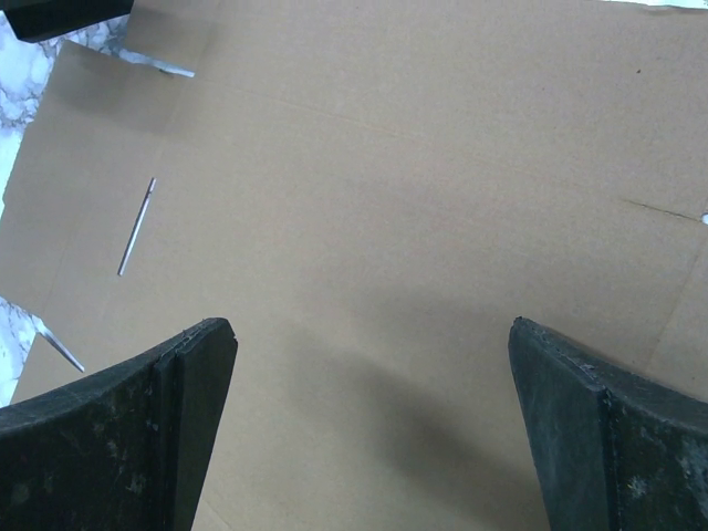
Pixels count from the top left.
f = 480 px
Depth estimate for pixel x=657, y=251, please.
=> ~13.1 centimetres
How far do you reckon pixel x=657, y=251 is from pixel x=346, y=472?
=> ~13.0 centimetres
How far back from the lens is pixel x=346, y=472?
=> ~17.9 centimetres
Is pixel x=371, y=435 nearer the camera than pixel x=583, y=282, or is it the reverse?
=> pixel x=583, y=282
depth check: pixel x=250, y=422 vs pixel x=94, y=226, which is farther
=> pixel x=94, y=226
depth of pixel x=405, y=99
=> ~18.9 centimetres
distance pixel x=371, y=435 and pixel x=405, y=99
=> ~13.0 centimetres
